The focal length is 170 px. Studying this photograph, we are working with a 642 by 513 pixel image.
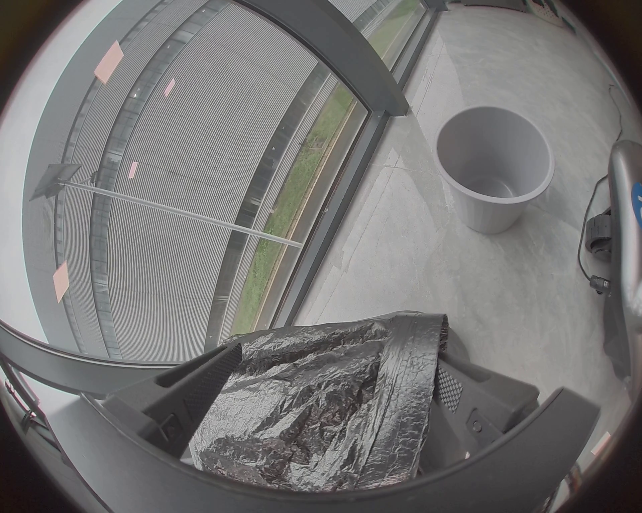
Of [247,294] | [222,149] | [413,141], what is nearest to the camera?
[222,149]

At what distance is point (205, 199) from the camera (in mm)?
453

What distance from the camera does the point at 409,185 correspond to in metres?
0.523

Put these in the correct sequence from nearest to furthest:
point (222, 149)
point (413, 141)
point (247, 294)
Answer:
1. point (222, 149)
2. point (413, 141)
3. point (247, 294)

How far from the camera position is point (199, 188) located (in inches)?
16.89

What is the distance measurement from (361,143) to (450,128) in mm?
457

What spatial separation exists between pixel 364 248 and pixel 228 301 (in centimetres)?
56.9

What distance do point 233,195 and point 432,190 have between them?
0.628 meters

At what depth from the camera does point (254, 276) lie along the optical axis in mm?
670

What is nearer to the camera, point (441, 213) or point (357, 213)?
point (441, 213)

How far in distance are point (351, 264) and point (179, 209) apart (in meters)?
0.599

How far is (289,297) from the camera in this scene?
0.781 m

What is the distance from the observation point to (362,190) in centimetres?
65.5

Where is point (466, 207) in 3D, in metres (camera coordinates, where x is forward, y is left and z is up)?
(0.277, -0.292, 0.099)

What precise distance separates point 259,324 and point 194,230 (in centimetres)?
53.1

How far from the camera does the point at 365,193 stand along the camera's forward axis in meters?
0.641

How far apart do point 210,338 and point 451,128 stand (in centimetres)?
105.9

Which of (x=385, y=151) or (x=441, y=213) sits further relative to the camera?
(x=385, y=151)

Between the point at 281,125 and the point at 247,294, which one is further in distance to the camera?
the point at 247,294

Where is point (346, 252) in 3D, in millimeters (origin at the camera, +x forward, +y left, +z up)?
(662, -97, 19)

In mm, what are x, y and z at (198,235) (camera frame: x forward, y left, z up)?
(482, 391, 68)

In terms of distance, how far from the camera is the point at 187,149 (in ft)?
1.181

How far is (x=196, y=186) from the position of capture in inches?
16.52
